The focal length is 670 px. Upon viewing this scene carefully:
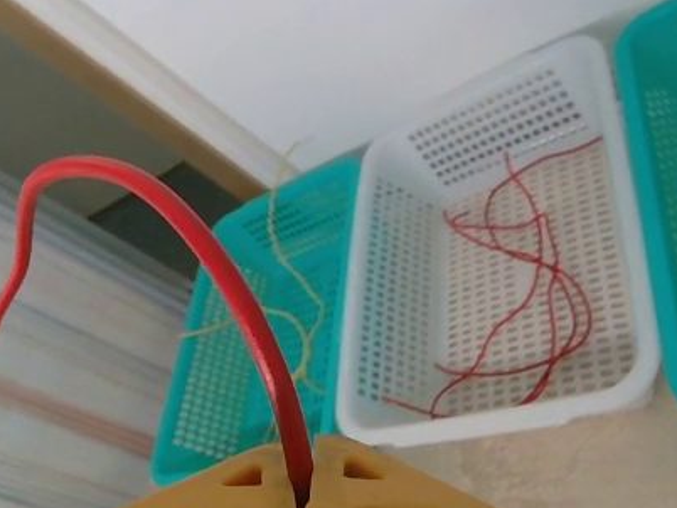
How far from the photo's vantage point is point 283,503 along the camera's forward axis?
0.074 metres

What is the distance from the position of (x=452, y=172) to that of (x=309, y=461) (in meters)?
0.668

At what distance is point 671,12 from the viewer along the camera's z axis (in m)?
0.539

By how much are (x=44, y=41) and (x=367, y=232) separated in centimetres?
44.8

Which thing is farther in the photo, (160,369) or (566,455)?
(160,369)

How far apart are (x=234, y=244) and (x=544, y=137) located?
415 millimetres

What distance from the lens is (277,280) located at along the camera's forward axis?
2.953 ft

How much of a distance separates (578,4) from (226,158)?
0.487 metres

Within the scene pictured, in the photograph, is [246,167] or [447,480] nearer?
[447,480]

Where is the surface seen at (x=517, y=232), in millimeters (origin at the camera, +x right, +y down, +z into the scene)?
(176, -21, 663)

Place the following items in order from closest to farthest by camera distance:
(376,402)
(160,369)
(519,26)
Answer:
(376,402) < (519,26) < (160,369)

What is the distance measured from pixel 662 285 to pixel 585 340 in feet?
0.449

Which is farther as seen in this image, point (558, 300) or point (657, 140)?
point (558, 300)

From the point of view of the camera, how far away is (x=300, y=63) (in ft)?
2.456

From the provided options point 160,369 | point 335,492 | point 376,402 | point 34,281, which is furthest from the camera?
point 160,369

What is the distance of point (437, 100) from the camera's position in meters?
0.770

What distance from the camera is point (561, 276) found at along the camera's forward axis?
0.607 meters

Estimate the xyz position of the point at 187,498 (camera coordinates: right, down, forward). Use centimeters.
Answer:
(-1.7, 2.8, 7.5)

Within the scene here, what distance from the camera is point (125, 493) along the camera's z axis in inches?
36.67

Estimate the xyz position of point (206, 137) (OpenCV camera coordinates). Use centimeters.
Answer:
(-17.8, -15.8, 87.9)

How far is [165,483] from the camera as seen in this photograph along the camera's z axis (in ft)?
2.246

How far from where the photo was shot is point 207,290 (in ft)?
2.753

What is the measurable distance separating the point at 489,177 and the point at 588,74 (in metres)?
0.152
